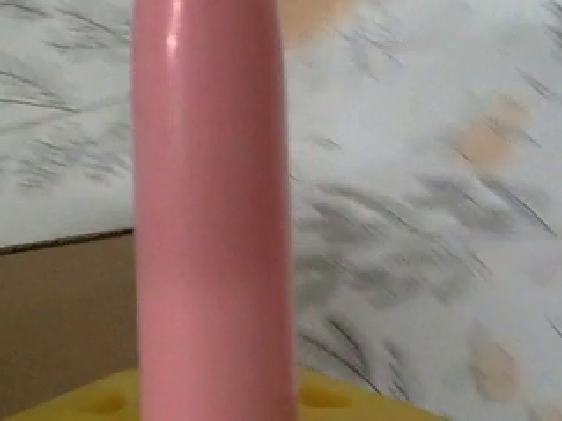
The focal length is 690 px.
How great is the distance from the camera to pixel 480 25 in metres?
0.200

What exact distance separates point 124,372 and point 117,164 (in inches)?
5.64

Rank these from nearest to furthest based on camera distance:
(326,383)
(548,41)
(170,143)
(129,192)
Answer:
(170,143)
(326,383)
(548,41)
(129,192)

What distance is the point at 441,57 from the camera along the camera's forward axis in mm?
202

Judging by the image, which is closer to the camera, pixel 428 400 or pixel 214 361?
pixel 214 361

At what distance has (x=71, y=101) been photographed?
22.5cm

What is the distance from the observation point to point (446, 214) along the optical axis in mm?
202

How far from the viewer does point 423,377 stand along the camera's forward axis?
0.669 ft

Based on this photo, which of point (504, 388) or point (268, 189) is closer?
point (268, 189)

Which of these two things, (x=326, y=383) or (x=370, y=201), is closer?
(x=326, y=383)

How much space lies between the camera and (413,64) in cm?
20.4

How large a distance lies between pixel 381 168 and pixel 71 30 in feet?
0.373

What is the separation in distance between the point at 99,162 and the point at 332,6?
0.296 ft

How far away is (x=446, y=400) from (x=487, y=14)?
0.109 metres

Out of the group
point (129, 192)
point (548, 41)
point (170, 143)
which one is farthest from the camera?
point (129, 192)

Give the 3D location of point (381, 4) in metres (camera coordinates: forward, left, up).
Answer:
(0.205, -0.030, 0.062)

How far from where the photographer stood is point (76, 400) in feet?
0.265

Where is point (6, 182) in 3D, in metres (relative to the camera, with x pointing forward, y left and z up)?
(0.230, 0.095, 0.010)

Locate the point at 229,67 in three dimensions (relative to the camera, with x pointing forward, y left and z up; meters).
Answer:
(0.051, 0.004, 0.011)

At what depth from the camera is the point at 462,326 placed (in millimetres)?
202

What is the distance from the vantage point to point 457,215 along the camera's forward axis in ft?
0.662

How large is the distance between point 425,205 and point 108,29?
0.117 meters

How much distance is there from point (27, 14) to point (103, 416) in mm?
190
